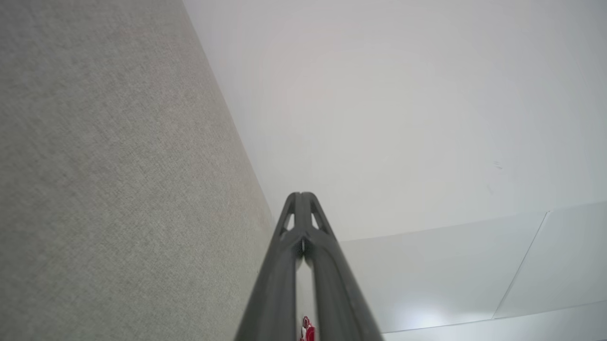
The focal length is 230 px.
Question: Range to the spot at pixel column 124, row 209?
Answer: Approximately 16.6 centimetres.

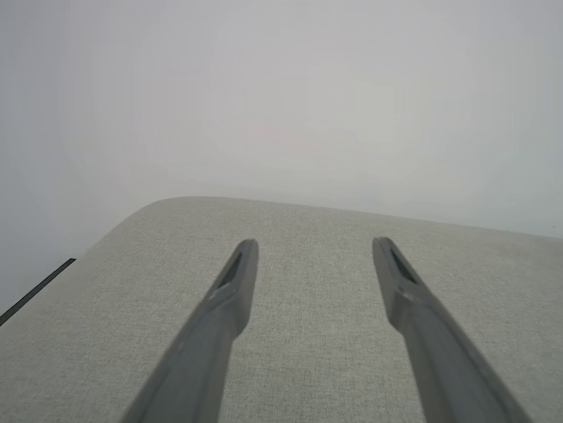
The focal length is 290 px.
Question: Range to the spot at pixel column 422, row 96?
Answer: Approximately 53.6 centimetres.

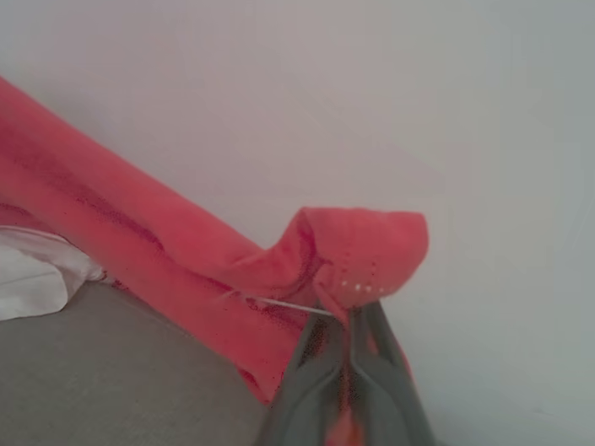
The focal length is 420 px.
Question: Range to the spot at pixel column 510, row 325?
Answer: Approximately 36.0 centimetres.

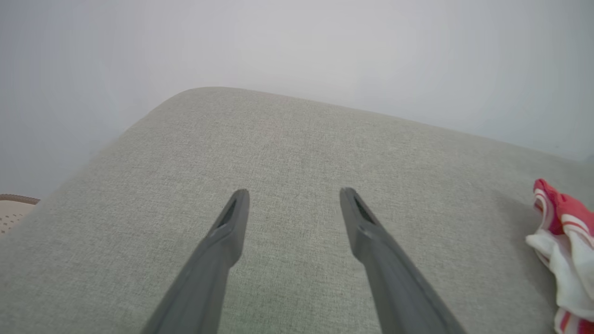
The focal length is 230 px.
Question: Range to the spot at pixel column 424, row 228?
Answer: Approximately 21.4 centimetres.

